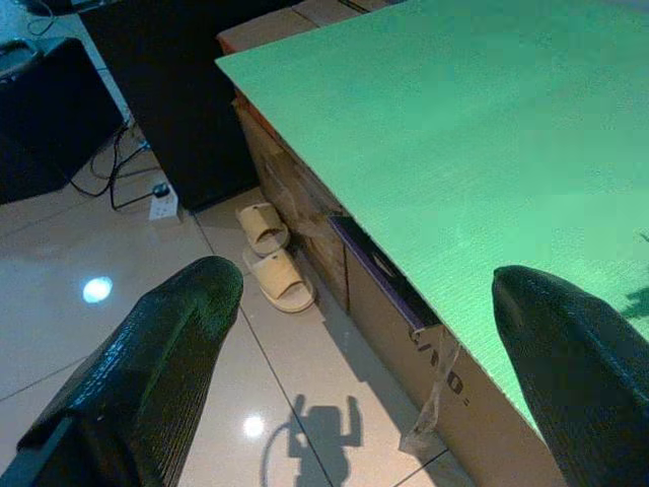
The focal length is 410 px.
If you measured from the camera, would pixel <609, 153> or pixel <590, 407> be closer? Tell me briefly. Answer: Of pixel <590, 407> and pixel <609, 153>, the one nearer the lens is pixel <590, 407>.
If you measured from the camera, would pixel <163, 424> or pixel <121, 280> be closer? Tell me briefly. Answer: Of pixel <121, 280> and pixel <163, 424>, the one nearer the lens is pixel <163, 424>.
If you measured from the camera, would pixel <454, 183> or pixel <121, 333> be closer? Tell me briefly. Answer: Of pixel <121, 333> and pixel <454, 183>, the one nearer the lens is pixel <121, 333>.
